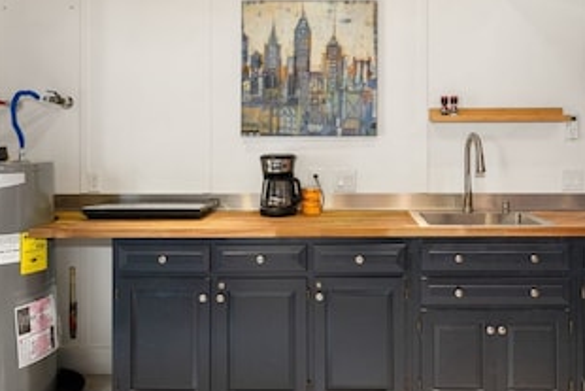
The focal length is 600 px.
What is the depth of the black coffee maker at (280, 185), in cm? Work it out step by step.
Edges: (280, 153), (280, 217)
Actual size ≈ 36.5 cm
Size in the image = 217 − 153 = 64 px
Depth = focal length × actual size / size in the image = 600 × 36.5 / 64 = 342.2 cm
